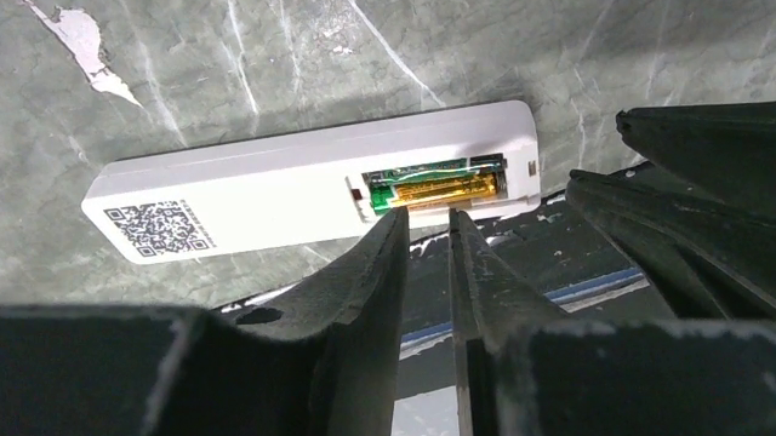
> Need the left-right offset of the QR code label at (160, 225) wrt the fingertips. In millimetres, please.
91 to the left
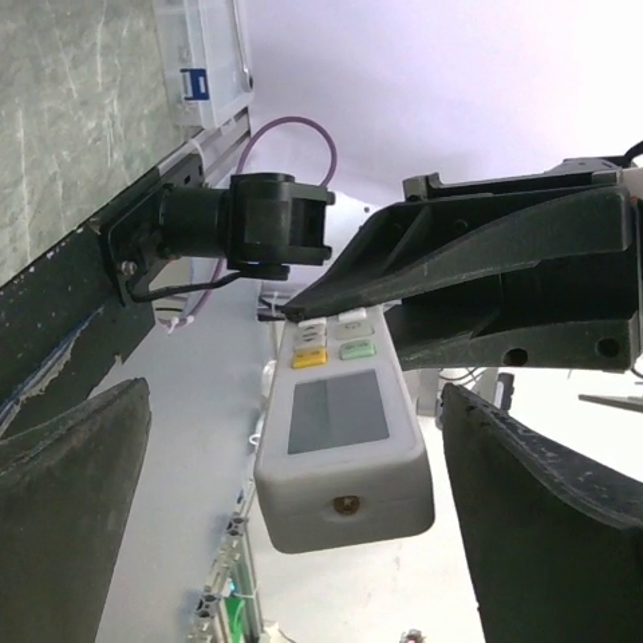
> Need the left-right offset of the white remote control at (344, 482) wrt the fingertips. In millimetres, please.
12 to the right
